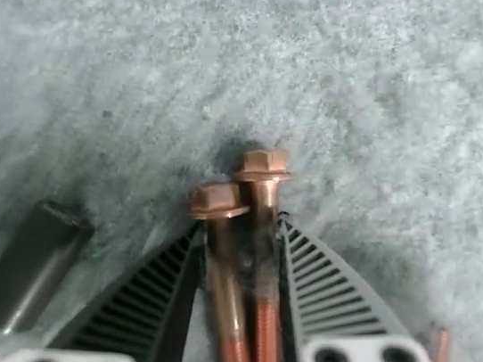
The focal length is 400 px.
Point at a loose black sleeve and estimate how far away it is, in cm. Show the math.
Position in the image: (28, 266)
Edge pixels: (5, 249), (60, 284)
Apparent size = sqrt((60 - 5)^2 + (284 - 249)^2) = 65 px
Real size ≈ 1.7 cm
Distance from the camera = focal length * real size / apparent size = 400 * 1.7 / 65 = 10.5 cm
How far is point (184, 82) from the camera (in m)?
0.12
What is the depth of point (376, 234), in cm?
13.5
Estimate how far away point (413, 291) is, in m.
0.14
